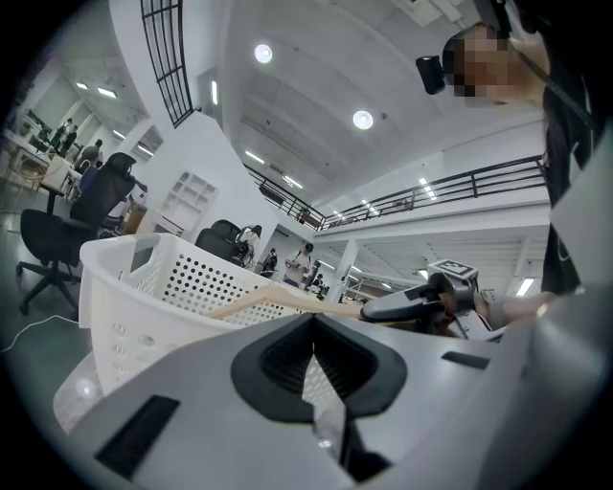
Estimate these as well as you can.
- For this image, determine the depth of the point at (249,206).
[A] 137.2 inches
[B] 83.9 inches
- A
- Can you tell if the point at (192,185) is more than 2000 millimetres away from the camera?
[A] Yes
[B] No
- A
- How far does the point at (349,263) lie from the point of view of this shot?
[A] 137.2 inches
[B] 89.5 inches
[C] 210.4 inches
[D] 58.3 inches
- A
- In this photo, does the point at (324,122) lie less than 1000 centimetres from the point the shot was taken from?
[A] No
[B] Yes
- B
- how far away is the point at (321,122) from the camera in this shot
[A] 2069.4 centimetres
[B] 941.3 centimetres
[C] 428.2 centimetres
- C
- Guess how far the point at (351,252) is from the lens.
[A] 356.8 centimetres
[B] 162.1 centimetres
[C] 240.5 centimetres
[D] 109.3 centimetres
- A
